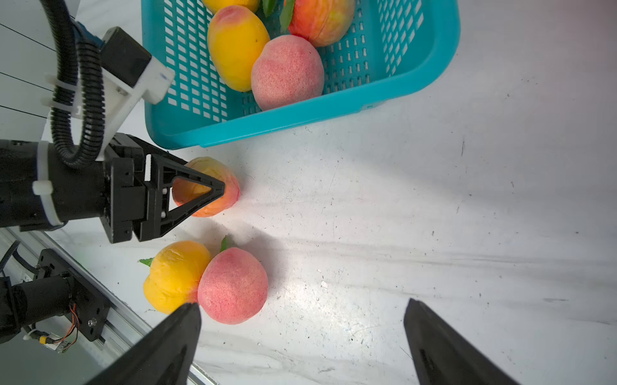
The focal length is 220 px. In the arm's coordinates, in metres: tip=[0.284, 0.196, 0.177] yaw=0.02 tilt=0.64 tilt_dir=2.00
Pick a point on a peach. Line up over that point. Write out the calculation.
Peach: at (288, 68)
Where the gripper would land: (343, 257)
Offset right in the picture ~ -0.041 m
Offset up in the picture ~ 0.173 m
Picture right, in the arm's axes = (cos(yaw), sin(yaw)) = (cos(0.02), sin(0.02)) = (1.000, 0.020)
Picture up, in the arm's axes = (-sin(yaw), cos(yaw)) = (-0.020, 1.000)
Move = offset right * picture right + offset up * picture up = -0.041 * (1.000, 0.020) + 0.173 * (-0.020, 1.000) = (-0.044, 0.172) m
Target = tip + move = (0.284, 0.196) + (-0.044, 0.172) = (0.240, 0.368) m
Length of the move = sqrt((-0.044)**2 + 0.172**2) = 0.178 m
Already lined up (within 0.02 m)? 0.178 >= 0.02, so no
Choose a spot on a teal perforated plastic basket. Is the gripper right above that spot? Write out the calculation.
Teal perforated plastic basket: at (393, 54)
Where the gripper would land: (343, 257)
Offset right in the picture ~ 0.057 m
Offset up in the picture ~ 0.192 m
Picture right, in the arm's axes = (cos(yaw), sin(yaw)) = (cos(0.02), sin(0.02)) = (1.000, 0.020)
Picture up, in the arm's axes = (-sin(yaw), cos(yaw)) = (-0.020, 1.000)
Move = offset right * picture right + offset up * picture up = 0.057 * (1.000, 0.020) + 0.192 * (-0.020, 1.000) = (0.053, 0.193) m
Target = tip + move = (0.284, 0.196) + (0.053, 0.193) = (0.337, 0.389) m
Length of the move = sqrt(0.053**2 + 0.193**2) = 0.200 m
Lined up (within 0.02 m)? 0.200 >= 0.02, so no
